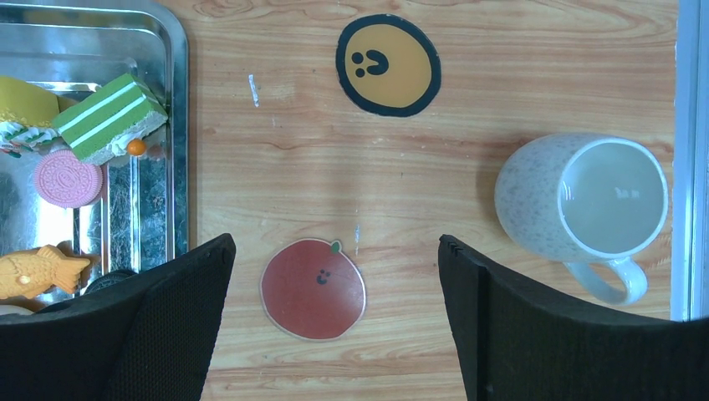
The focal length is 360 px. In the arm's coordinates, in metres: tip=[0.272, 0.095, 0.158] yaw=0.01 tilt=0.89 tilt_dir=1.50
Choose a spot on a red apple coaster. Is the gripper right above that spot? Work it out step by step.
Red apple coaster: pixel (313, 298)
Going straight down, the gripper lands at: (326, 224)
Offset right in the image ~ -0.011 m
Offset up in the image ~ -0.061 m
Image right, in the arm's axes = (cos(yaw), sin(yaw)) = (cos(0.01), sin(0.01)) = (1.000, 0.010)
Image up, in the arm's axes = (-sin(yaw), cos(yaw)) = (-0.010, 1.000)
Move = offset right * image right + offset up * image up = -0.011 * (1.000, 0.010) + (-0.061) * (-0.010, 1.000) = (-0.010, -0.061) m
New position = tip + move = (0.272, 0.095) + (-0.010, -0.061) = (0.262, 0.034) m
Distance to move = sqrt((-0.010)**2 + (-0.061)**2) = 0.062 m
Lined up (within 0.02 m)? 0.062 >= 0.02, so no
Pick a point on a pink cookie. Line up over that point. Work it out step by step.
Pink cookie: pixel (67, 179)
Going straight down, the gripper lands at: (326, 224)
Offset right in the image ~ -0.196 m
Offset up in the image ~ 0.035 m
Image right, in the arm's axes = (cos(yaw), sin(yaw)) = (cos(0.01), sin(0.01)) = (1.000, 0.010)
Image up, in the arm's axes = (-sin(yaw), cos(yaw)) = (-0.010, 1.000)
Move = offset right * image right + offset up * image up = -0.196 * (1.000, 0.010) + 0.035 * (-0.010, 1.000) = (-0.196, 0.033) m
New position = tip + move = (0.272, 0.095) + (-0.196, 0.033) = (0.076, 0.128) m
Distance to move = sqrt((-0.196)**2 + 0.033**2) = 0.199 m
Lined up before moving (within 0.02 m)? 0.199 >= 0.02, so no
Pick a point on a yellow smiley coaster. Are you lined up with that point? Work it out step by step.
Yellow smiley coaster: pixel (387, 62)
Going straight down, the gripper lands at: (326, 224)
Offset right in the image ~ 0.050 m
Offset up in the image ~ 0.135 m
Image right, in the arm's axes = (cos(yaw), sin(yaw)) = (cos(0.01), sin(0.01)) = (1.000, 0.010)
Image up, in the arm's axes = (-sin(yaw), cos(yaw)) = (-0.010, 1.000)
Move = offset right * image right + offset up * image up = 0.050 * (1.000, 0.010) + 0.135 * (-0.010, 1.000) = (0.049, 0.136) m
New position = tip + move = (0.272, 0.095) + (0.049, 0.136) = (0.321, 0.231) m
Distance to move = sqrt(0.049**2 + 0.136**2) = 0.145 m
Lined up (within 0.02 m)? 0.145 >= 0.02, so no
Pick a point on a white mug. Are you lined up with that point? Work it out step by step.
White mug: pixel (582, 200)
Going straight down, the gripper lands at: (326, 224)
Offset right in the image ~ 0.206 m
Offset up in the image ~ 0.020 m
Image right, in the arm's axes = (cos(yaw), sin(yaw)) = (cos(0.01), sin(0.01)) = (1.000, 0.010)
Image up, in the arm's axes = (-sin(yaw), cos(yaw)) = (-0.010, 1.000)
Move = offset right * image right + offset up * image up = 0.206 * (1.000, 0.010) + 0.020 * (-0.010, 1.000) = (0.206, 0.022) m
New position = tip + move = (0.272, 0.095) + (0.206, 0.022) = (0.478, 0.117) m
Distance to move = sqrt(0.206**2 + 0.022**2) = 0.207 m
Lined up (within 0.02 m)? 0.207 >= 0.02, so no
